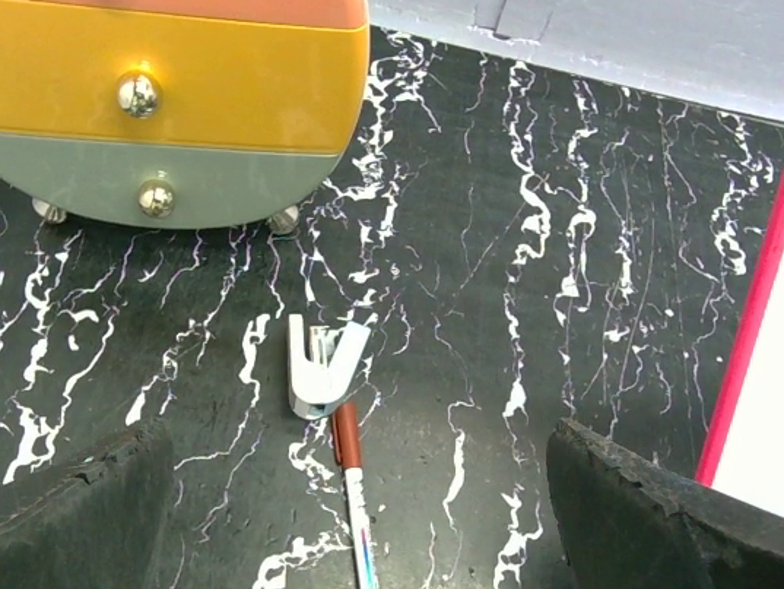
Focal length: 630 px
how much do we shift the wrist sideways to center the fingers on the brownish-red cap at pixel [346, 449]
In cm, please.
1.1 cm left
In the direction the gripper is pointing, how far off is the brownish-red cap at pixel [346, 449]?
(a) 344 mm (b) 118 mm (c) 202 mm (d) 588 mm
b
